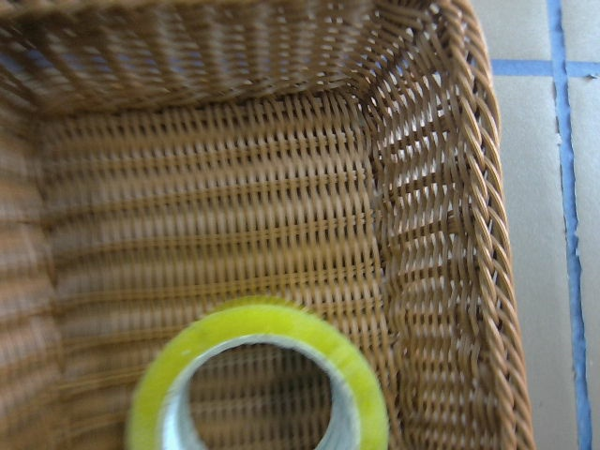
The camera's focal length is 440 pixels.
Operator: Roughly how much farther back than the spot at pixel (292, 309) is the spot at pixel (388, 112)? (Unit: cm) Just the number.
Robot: 4.2
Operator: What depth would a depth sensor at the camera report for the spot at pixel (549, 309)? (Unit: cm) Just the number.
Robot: 26.0
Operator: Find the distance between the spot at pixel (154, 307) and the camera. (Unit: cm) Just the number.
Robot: 22.6
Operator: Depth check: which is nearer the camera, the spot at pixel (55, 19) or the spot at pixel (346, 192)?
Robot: spot at pixel (55, 19)
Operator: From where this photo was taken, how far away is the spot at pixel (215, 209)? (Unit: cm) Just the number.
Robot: 23.2
